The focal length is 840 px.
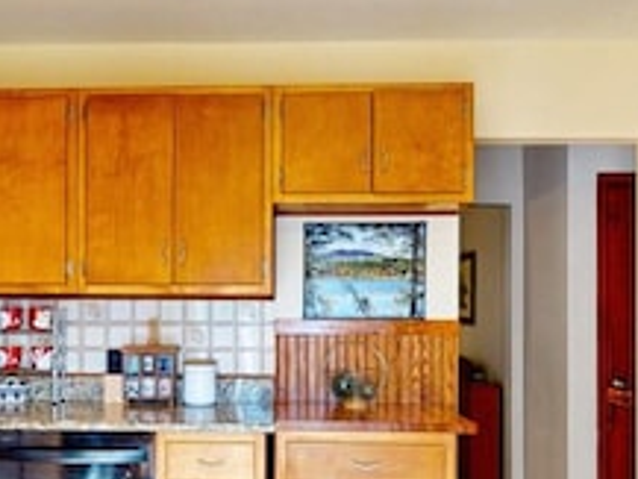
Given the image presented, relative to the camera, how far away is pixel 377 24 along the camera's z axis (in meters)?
3.48

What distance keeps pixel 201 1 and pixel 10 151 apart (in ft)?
3.11

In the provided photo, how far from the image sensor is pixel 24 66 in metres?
3.63

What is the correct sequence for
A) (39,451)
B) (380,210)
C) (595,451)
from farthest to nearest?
(595,451), (380,210), (39,451)

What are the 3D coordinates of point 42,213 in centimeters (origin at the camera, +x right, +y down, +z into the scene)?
(-110, -10, 324)

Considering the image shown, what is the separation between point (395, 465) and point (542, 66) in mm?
1829

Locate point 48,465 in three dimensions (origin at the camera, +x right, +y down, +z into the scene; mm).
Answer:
(-970, 809, 2853)

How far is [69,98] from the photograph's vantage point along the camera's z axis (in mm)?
3280

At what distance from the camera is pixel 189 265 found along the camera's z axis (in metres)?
3.24

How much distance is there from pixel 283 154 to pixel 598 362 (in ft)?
8.28

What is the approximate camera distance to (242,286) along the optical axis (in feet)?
10.6

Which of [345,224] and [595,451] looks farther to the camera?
[595,451]

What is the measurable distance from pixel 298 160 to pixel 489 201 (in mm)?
2750

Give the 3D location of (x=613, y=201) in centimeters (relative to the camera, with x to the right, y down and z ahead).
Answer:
(161, -20, 491)

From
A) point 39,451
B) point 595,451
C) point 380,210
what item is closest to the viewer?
point 39,451

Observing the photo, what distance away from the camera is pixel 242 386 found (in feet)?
11.7

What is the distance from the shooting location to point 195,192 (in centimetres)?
326

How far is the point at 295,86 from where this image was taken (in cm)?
331

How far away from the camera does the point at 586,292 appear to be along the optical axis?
16.0 feet

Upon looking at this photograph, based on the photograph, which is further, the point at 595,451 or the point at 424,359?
the point at 595,451

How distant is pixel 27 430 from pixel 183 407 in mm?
701

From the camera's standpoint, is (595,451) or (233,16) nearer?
(233,16)

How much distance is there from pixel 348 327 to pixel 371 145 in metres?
0.80
